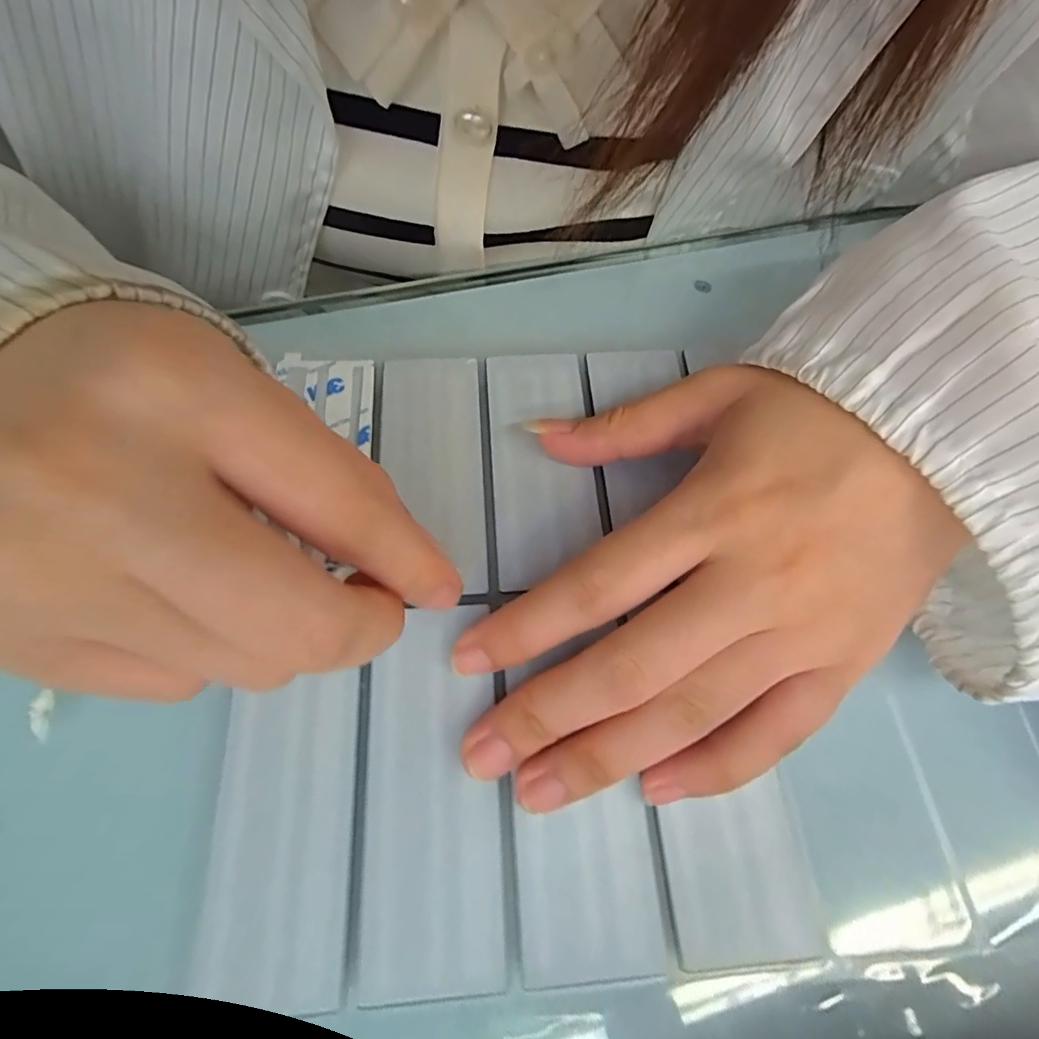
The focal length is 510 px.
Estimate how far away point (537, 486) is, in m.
0.178
